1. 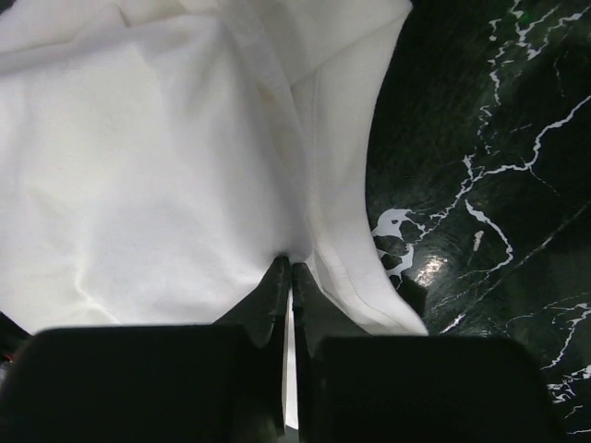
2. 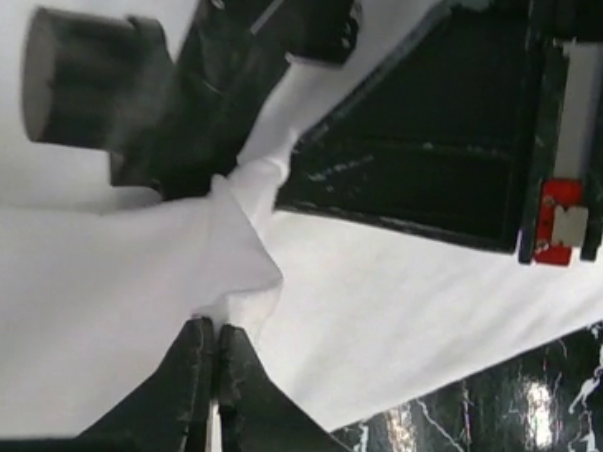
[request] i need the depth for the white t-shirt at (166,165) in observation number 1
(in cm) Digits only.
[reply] 13.2
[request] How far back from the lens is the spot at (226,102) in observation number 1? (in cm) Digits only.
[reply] 11.2
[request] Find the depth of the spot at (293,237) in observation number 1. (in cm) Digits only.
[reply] 14.3
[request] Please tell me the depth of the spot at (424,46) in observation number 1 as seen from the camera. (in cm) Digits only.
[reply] 10.5
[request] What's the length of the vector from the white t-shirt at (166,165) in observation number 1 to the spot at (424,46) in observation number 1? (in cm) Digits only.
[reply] 9.5
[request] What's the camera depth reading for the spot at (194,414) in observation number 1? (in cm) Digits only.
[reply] 2.9
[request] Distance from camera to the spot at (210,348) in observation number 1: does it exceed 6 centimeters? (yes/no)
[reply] no
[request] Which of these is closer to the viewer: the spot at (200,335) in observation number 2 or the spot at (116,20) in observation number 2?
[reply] spot at (200,335) in observation number 2
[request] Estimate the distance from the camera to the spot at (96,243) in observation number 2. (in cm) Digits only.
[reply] 18.5
